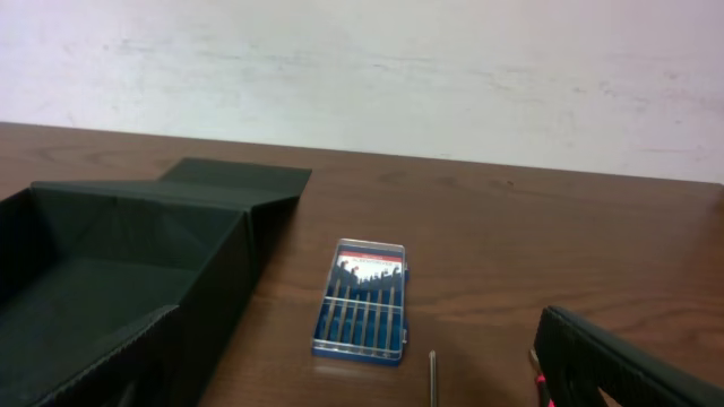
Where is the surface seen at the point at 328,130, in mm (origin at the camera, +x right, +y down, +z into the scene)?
(-48, -114, 589)

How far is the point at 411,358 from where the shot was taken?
28.3cm

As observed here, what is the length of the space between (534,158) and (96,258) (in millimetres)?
590

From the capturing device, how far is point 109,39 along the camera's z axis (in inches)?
22.01

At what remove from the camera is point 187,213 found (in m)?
0.312

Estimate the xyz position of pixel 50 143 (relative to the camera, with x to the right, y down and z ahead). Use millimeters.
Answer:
(-490, -94, 578)

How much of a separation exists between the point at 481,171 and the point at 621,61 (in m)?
0.233

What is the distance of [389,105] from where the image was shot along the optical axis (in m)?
0.557

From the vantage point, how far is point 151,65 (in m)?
0.571

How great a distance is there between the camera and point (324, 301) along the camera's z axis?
312mm

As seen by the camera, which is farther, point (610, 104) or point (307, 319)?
point (610, 104)

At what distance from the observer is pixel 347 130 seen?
23.03 inches

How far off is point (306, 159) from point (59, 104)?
0.448m

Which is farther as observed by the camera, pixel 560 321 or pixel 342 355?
pixel 342 355

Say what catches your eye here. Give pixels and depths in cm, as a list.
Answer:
- screwdriver (432,379): 26.9 cm

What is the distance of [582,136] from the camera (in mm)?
552

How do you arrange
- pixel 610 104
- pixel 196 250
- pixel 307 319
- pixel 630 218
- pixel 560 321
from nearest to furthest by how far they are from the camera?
pixel 560 321 < pixel 307 319 < pixel 196 250 < pixel 630 218 < pixel 610 104

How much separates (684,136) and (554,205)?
23.7 cm
